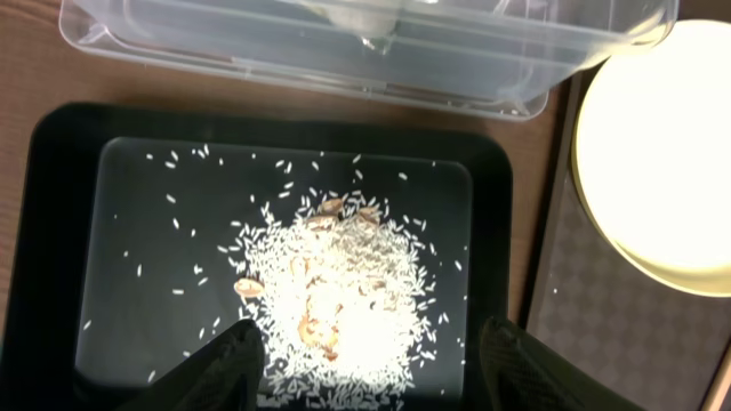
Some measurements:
what correction lines the end effector up with the black tray located at [41, 381]? horizontal and vertical
Give it in mm.
187 millimeters to the left, 111 millimeters down

Along the approach vector, what's the offset from the TCP to the black tray located at [41, 381], in mm?
about 74 millimeters

